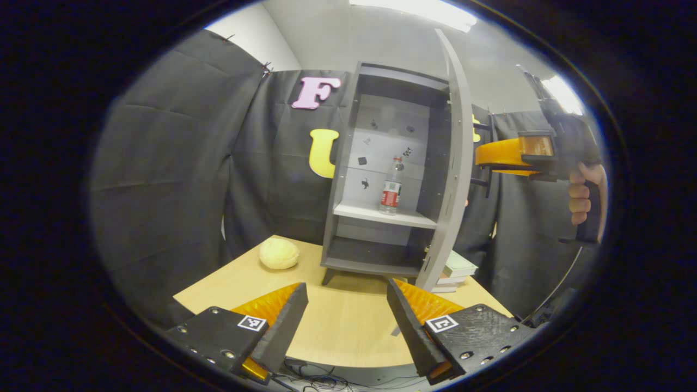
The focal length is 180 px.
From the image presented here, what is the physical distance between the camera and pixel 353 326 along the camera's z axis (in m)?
0.396

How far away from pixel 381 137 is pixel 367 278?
759 millimetres

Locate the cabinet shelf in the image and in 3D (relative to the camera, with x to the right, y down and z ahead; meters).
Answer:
(376, 215), at (0.094, 0.069, 0.575)

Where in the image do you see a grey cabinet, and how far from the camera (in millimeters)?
(381, 163), 821 millimeters

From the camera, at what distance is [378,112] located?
2.580ft

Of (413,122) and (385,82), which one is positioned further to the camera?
(413,122)

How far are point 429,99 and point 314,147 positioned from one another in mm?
683

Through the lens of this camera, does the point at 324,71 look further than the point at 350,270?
Yes

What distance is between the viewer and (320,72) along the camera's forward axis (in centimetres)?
92.1

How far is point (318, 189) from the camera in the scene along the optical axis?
95.7 centimetres

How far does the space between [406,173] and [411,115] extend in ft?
1.181

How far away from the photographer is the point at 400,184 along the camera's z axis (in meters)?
0.606

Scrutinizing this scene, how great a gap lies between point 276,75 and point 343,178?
109.3cm

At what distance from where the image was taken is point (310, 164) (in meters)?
0.947

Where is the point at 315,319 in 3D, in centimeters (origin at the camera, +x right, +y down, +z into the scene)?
(-9.9, 42.7, 40.8)

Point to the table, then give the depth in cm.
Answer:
(338,321), 41.1 cm

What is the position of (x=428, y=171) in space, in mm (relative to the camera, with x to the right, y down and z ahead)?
(372, -139, 731)

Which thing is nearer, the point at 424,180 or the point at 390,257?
the point at 390,257

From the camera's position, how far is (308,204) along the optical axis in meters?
0.970

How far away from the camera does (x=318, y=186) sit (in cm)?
95.6

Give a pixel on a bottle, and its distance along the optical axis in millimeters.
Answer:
(391,187), 606 millimeters
